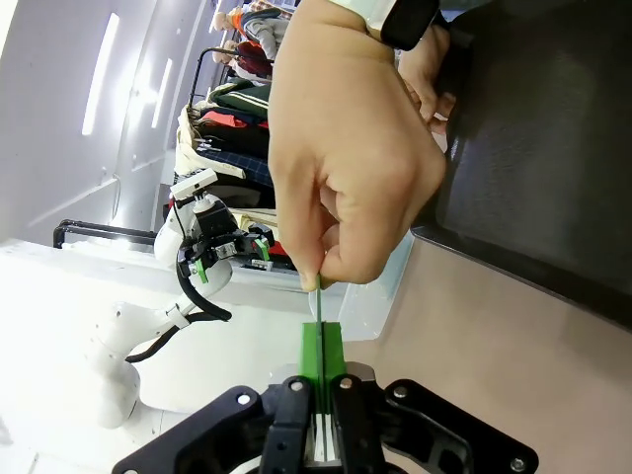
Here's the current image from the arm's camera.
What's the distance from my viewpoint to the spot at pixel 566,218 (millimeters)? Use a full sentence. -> In this image, the depth of the spot at pixel 566,218 is roughly 238 mm.
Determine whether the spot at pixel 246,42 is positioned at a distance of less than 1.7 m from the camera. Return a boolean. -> False
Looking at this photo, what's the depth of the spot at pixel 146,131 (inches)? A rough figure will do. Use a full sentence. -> The spot at pixel 146,131 appears at a camera distance of 173 in.
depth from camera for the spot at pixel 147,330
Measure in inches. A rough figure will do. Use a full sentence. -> The camera sees the spot at pixel 147,330 at a depth of 27 in.
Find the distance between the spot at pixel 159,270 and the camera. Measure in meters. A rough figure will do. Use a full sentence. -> The spot at pixel 159,270 lies at roughly 1.91 m from the camera.
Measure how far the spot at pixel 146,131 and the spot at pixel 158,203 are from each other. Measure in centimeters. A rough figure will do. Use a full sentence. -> The 3D distance between the spot at pixel 146,131 and the spot at pixel 158,203 comes to 162 cm.
